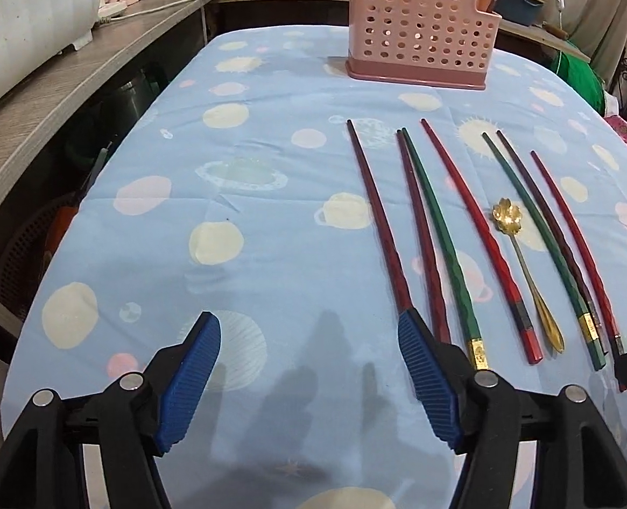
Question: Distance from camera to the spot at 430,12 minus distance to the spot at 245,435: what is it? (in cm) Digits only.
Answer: 13.5

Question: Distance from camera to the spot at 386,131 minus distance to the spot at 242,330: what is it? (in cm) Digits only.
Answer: 10.9

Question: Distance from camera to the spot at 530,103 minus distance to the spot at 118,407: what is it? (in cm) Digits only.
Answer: 27.7

